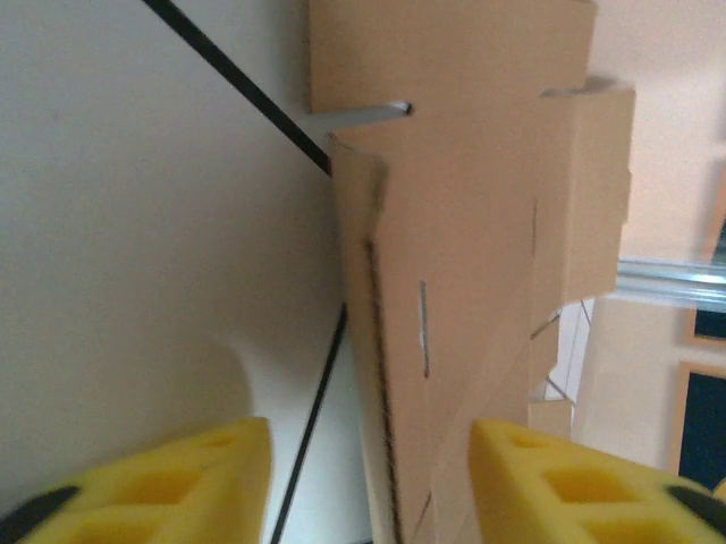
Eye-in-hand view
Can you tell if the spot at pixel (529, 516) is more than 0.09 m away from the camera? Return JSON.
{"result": false}
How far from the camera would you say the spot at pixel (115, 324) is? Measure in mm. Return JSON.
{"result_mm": 73}
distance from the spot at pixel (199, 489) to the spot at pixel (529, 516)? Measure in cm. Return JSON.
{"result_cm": 4.7}
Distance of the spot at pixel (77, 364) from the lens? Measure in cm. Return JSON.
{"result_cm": 6.9}
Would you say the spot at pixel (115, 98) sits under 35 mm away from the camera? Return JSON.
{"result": false}
